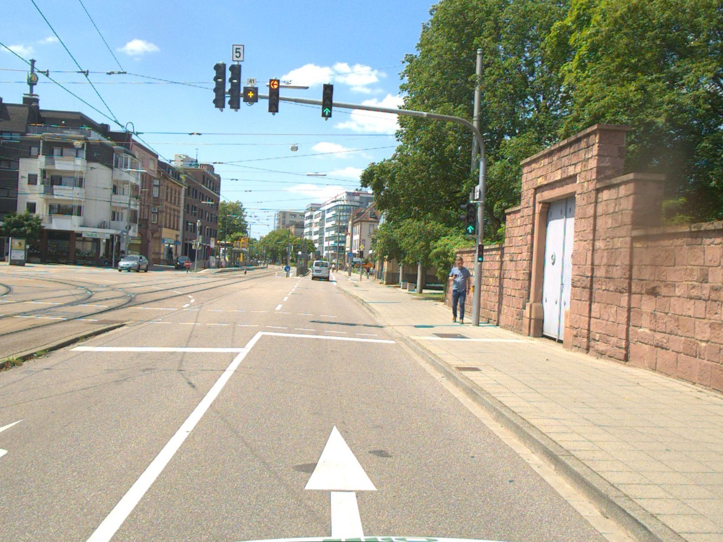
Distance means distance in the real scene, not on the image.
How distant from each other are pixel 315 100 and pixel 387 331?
6.20 meters

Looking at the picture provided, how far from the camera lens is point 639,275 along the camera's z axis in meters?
11.3

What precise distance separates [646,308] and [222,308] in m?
13.6

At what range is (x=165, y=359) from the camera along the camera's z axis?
34.6 feet

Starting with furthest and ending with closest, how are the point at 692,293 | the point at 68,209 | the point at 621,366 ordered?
the point at 68,209 > the point at 621,366 > the point at 692,293

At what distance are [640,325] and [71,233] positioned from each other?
71.3 metres

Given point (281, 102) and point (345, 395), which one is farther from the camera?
point (281, 102)

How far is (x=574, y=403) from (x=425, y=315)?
1486 centimetres

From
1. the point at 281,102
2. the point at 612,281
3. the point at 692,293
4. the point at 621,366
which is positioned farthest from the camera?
the point at 281,102

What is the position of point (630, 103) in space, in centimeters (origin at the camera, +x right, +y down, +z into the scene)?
(706, -420, 1935)

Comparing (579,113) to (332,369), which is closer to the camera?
(332,369)

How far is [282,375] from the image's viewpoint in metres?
9.51

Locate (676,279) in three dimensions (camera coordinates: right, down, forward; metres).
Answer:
(4.31, 0.11, 10.11)

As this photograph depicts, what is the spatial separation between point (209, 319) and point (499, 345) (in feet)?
24.2

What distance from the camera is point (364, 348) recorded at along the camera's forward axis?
42.9 feet

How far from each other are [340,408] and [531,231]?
10.3 meters

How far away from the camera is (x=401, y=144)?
30.8 metres

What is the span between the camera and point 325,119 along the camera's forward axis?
19009mm

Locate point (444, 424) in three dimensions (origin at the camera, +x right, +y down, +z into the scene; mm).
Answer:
(806, 1425, 7155)

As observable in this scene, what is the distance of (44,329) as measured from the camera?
44.0 ft

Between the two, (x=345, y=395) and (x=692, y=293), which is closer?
(x=345, y=395)

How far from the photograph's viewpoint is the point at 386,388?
352 inches

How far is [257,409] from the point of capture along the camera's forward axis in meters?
7.50
